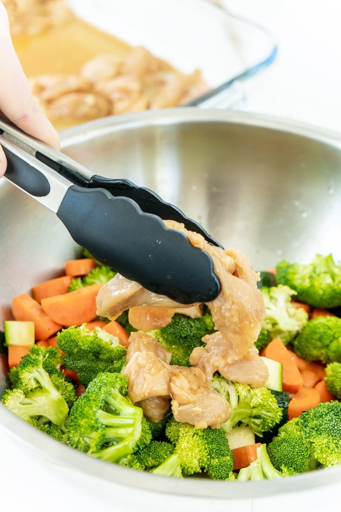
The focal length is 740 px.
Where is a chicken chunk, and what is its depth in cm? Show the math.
Position in the image: (196, 399)
Endpoints: (171, 370), (220, 426)
Size in the image = √((220 - 171)² + (426 - 370)²) = 74 px
True size ≈ 4.1 cm
Distance = focal length · true size / size in the image = 740 · 4.1 / 74 = 41.0 cm
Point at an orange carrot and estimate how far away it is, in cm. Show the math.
Position in the image: (72, 306)
Endpoints: (46, 313), (95, 300)
Size in the image = √((95 - 46)² + (313 - 300)²) = 51 px
True size ≈ 3.2 cm
Distance = focal length · true size / size in the image = 740 · 3.2 / 51 = 46.4 cm
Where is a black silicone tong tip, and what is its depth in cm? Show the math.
Position in the image: (138, 249)
Endpoints: (64, 199), (218, 294)
Size in the image = √((218 - 64)² + (294 - 199)²) = 181 px
True size ≈ 8.7 cm
Distance = focal length · true size / size in the image = 740 · 8.7 / 181 = 35.6 cm
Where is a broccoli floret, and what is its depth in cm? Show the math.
Position in the image: (108, 420)
Endpoints: (97, 375), (118, 462)
Size in the image = √((118 - 97)² + (462 - 375)²) = 89 px
True size ≈ 4.6 cm
Distance = focal length · true size / size in the image = 740 · 4.6 / 89 = 38.2 cm
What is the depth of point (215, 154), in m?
0.543
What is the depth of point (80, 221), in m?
0.360
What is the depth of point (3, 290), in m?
0.463
